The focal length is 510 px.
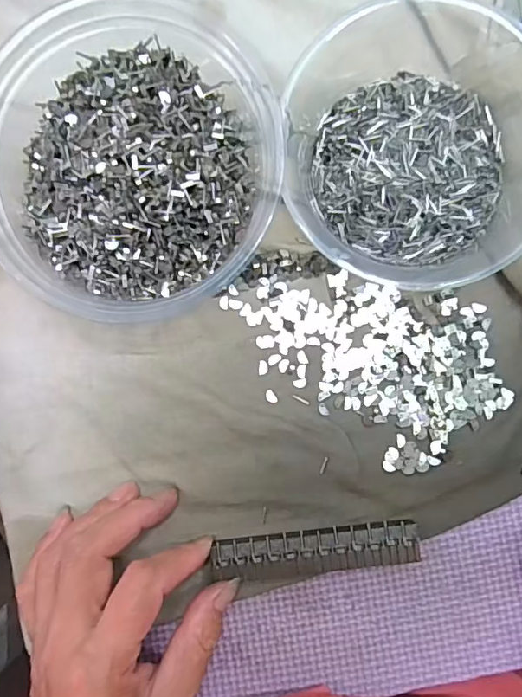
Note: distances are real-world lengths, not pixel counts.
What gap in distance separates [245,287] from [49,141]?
0.110 metres

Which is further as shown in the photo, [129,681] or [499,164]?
[499,164]

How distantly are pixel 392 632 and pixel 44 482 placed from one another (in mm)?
185

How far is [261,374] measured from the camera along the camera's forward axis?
251mm

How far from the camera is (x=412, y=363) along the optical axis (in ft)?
0.818

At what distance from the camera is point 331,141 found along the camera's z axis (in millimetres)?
249

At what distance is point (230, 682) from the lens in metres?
0.237

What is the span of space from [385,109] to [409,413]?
145mm

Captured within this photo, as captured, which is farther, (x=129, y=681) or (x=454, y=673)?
(x=454, y=673)

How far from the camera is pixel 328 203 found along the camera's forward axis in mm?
245

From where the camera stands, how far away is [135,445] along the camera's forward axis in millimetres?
247

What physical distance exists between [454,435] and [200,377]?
127mm

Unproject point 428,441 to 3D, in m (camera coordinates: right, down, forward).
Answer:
(0.081, 0.045, 0.246)

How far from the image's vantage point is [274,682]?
238mm

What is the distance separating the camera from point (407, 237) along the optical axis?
0.243m

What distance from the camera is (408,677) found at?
0.239 metres

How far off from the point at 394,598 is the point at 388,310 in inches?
5.52

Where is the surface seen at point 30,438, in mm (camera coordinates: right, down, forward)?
(-115, 45, 251)

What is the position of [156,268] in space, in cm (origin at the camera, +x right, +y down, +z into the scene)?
(-4.7, -3.6, 23.1)

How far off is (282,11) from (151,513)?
0.266 m

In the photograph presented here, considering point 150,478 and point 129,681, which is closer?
point 129,681
